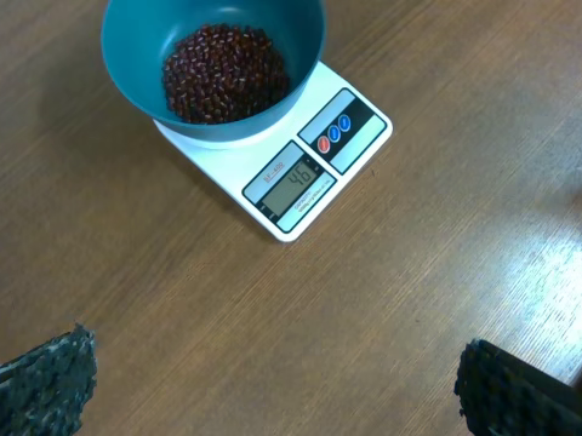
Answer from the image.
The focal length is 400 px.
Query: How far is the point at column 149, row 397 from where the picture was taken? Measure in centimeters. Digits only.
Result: 32.0
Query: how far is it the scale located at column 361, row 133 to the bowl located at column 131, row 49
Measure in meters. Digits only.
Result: 0.210
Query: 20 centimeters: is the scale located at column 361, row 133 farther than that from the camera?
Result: Yep.
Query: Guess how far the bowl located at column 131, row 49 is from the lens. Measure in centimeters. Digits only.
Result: 31.8
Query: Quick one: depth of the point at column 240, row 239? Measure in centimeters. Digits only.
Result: 35.5
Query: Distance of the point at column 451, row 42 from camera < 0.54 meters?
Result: Yep.
